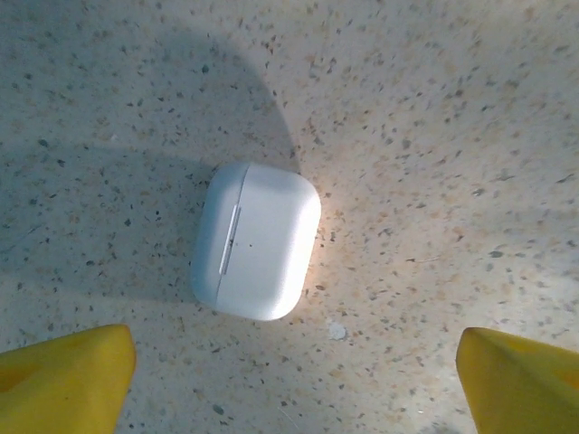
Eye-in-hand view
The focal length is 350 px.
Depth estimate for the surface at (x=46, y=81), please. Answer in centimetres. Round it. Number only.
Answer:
15
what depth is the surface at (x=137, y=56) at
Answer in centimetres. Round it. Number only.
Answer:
15
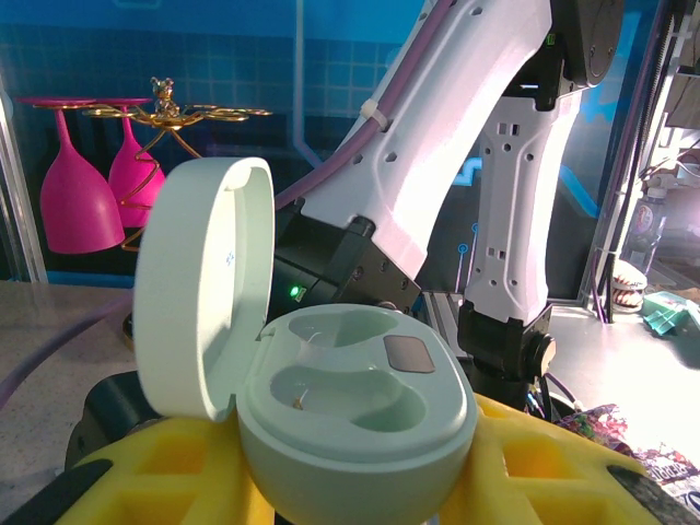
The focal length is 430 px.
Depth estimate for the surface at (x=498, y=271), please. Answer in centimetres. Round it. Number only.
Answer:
38
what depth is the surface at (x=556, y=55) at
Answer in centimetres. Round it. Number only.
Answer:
27
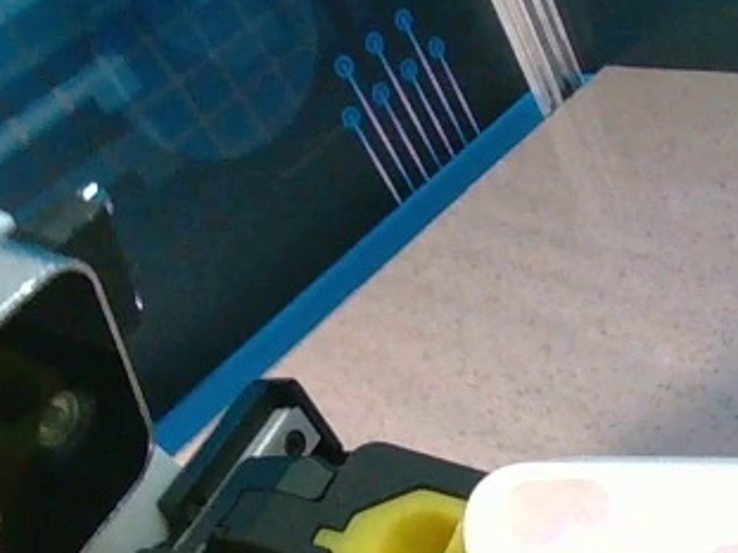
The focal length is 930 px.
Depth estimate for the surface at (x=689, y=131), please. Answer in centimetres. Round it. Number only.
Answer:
72
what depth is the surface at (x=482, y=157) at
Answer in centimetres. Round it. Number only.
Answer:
89
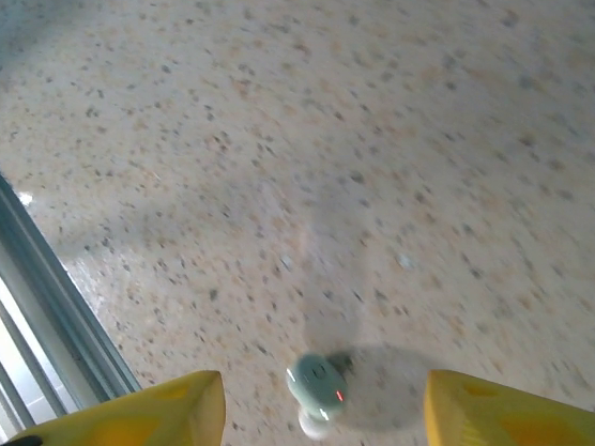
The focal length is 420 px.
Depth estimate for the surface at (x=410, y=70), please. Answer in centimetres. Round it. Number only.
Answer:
12
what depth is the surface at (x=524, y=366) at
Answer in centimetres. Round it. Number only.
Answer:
11
